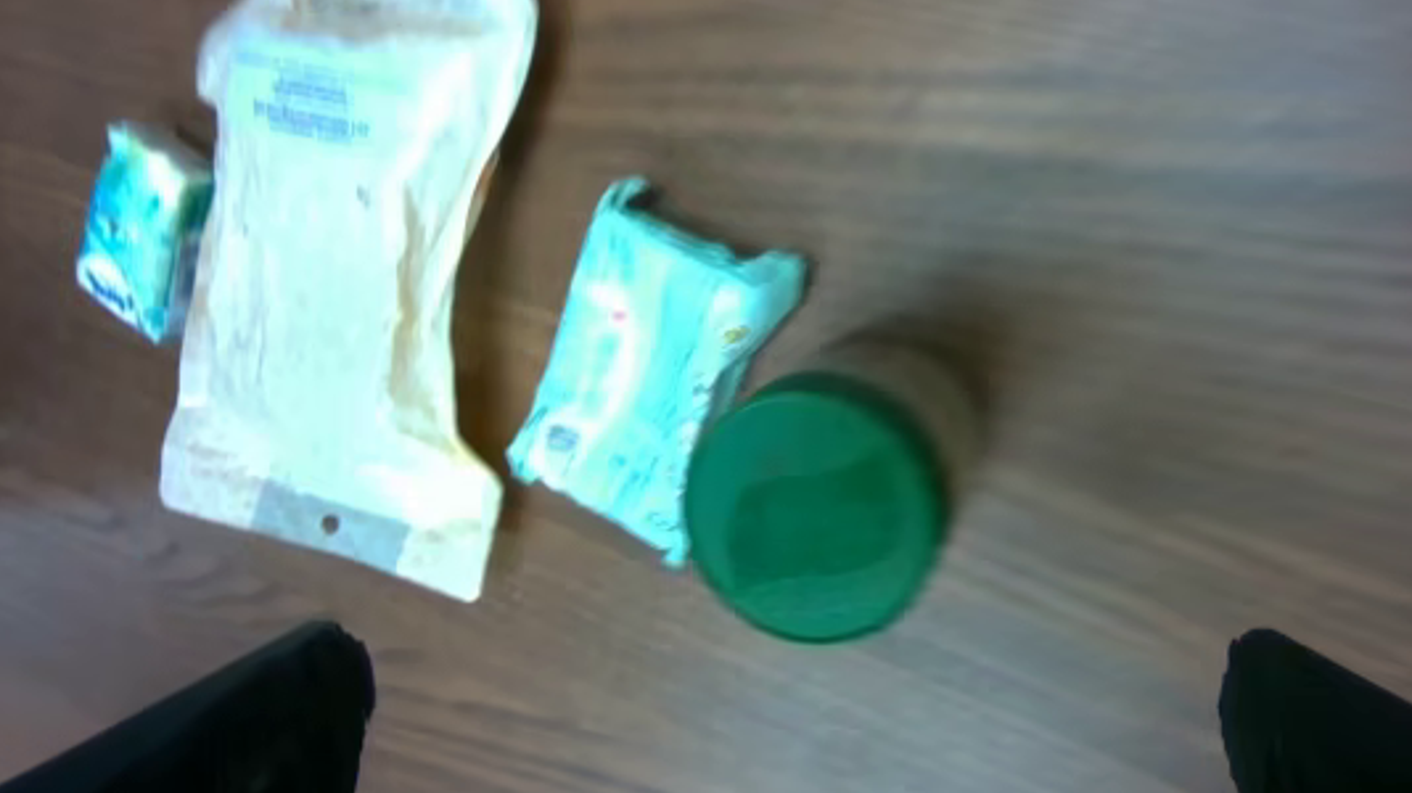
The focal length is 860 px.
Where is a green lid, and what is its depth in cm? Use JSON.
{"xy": [815, 506], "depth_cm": 20.6}
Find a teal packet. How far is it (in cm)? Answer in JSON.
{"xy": [675, 307], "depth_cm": 26.8}
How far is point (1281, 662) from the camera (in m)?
0.086
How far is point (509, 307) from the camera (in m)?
0.324
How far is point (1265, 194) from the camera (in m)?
0.240
